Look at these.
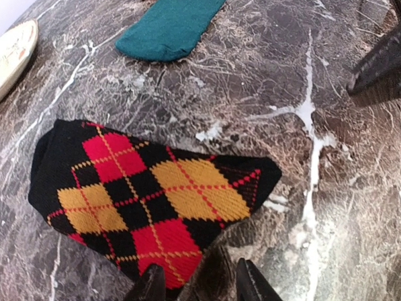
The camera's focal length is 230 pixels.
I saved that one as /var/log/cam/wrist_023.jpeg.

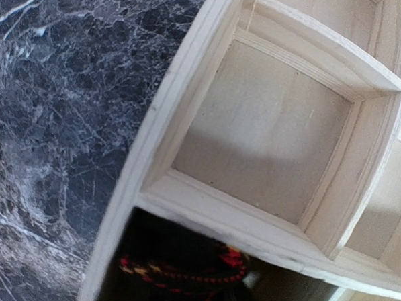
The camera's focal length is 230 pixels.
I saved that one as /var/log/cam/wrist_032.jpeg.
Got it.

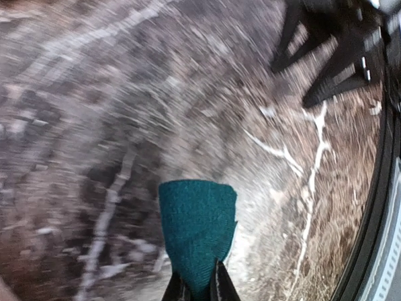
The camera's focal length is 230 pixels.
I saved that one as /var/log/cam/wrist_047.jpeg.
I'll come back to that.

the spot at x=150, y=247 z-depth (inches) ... 5.9
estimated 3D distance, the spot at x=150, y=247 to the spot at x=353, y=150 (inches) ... 9.9
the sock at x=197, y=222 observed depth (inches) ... 3.3
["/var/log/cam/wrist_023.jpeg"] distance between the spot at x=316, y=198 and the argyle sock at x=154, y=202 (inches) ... 3.7
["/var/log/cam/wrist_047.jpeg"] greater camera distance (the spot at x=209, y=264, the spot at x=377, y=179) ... spot at x=377, y=179
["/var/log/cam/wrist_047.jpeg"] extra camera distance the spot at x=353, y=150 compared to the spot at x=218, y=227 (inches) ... 6.1
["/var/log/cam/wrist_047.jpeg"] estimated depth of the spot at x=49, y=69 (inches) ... 6.3
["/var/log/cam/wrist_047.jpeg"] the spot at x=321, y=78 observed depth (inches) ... 6.1
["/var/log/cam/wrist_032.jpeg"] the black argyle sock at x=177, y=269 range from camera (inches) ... 2.7
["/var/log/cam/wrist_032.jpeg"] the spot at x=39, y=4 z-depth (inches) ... 4.2
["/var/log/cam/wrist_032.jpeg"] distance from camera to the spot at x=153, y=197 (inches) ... 2.3
